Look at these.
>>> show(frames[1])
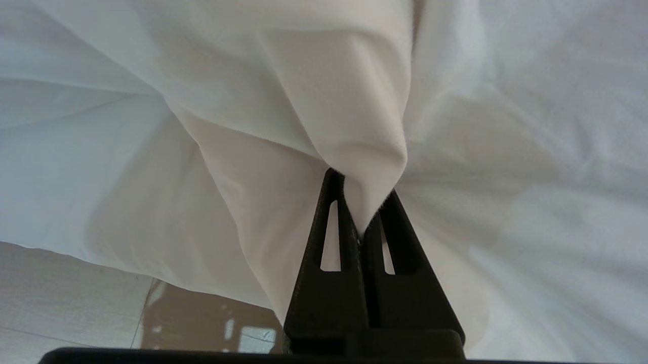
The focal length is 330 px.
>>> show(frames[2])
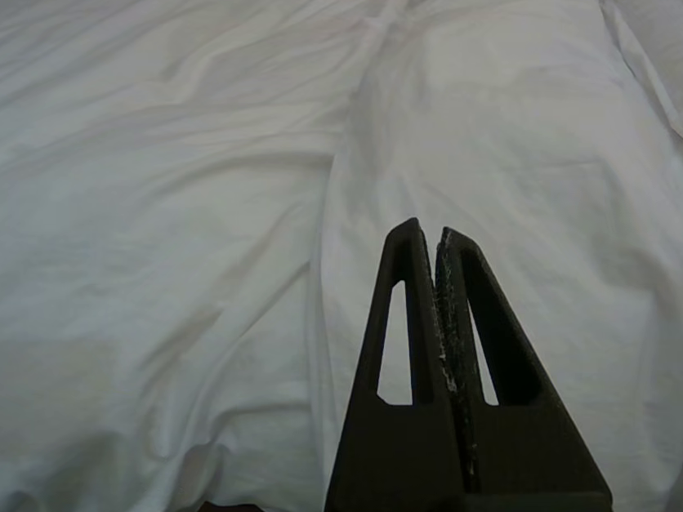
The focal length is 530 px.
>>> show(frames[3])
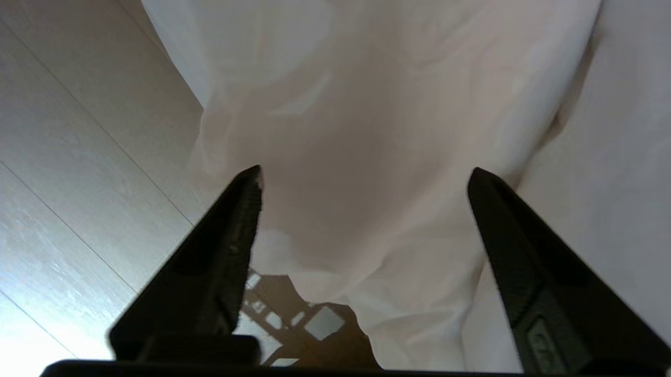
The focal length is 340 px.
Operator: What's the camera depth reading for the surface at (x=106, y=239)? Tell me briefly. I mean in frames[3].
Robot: Looks like 775 millimetres.
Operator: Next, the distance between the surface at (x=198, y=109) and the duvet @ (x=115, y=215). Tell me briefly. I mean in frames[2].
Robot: Best guess: 185 millimetres.
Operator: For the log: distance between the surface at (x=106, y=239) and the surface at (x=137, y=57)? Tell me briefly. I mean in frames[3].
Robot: About 411 millimetres apart.
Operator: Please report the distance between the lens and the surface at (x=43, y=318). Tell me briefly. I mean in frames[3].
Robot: About 788 millimetres.
